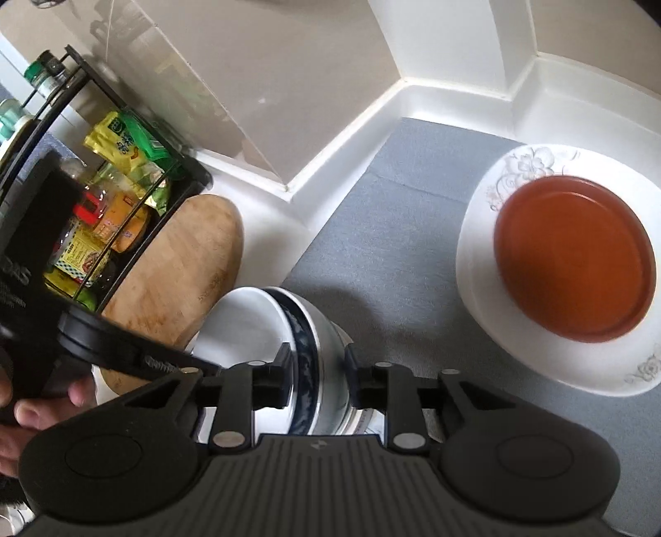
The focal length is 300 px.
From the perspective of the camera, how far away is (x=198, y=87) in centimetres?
22.5

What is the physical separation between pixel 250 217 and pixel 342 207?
146mm

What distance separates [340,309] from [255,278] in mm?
121

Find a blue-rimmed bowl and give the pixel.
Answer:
(326,331)

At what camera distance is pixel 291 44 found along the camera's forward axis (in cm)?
23.5

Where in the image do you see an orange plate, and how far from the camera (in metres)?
(578, 256), 0.184 metres

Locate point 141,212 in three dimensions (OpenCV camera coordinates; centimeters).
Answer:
(-33.2, -11.8, 49.0)

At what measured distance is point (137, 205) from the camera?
0.462 metres

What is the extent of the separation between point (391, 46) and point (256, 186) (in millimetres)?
250

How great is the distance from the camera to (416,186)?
0.987 feet

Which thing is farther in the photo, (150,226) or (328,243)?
(150,226)

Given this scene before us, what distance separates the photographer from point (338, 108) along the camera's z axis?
309mm

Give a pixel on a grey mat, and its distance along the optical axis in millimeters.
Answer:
(393,248), 282 millimeters

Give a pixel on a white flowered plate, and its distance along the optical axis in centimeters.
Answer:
(488, 322), 18.2 centimeters

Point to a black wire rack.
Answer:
[124,186]

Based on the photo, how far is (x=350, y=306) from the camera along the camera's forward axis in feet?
0.900

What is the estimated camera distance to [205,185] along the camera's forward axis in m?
0.521

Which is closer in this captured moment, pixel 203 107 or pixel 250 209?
pixel 203 107

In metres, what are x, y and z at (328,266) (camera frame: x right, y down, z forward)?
(0.007, -0.010, 0.307)

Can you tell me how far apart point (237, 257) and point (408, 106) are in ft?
0.979

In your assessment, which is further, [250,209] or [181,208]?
[181,208]

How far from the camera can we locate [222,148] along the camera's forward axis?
360 mm
